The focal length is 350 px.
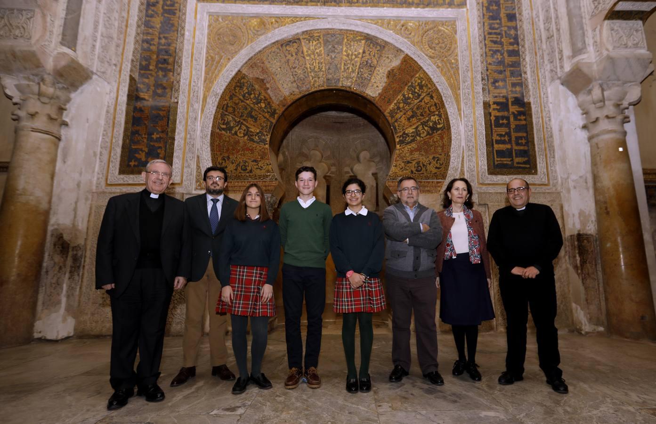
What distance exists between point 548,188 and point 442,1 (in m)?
3.35

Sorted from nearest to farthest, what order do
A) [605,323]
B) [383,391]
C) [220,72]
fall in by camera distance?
[383,391] → [605,323] → [220,72]

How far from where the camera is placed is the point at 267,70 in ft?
17.6

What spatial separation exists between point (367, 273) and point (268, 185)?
104 inches

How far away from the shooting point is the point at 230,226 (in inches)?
109

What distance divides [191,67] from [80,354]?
4.09 metres

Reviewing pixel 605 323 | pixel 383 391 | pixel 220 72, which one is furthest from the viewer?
pixel 220 72

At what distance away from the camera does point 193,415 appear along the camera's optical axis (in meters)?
2.17

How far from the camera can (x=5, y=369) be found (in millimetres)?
3186

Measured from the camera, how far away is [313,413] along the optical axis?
2.18 m

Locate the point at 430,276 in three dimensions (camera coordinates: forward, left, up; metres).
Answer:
(2.90, -0.85, -0.53)

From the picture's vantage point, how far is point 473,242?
298 centimetres

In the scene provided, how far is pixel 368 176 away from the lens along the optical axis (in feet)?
27.2

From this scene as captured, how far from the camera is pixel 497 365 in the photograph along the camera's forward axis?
127 inches

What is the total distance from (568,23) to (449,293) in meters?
4.67

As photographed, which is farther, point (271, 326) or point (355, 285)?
point (271, 326)

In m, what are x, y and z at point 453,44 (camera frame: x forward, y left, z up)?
(5.48, -1.96, 2.61)

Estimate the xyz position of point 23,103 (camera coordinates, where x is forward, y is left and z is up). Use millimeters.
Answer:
(4520, 3924, 1392)

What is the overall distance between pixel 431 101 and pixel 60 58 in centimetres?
509

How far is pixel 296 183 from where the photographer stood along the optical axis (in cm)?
291

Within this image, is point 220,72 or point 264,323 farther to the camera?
point 220,72

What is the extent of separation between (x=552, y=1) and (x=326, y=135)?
4981 millimetres

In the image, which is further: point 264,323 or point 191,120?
point 191,120
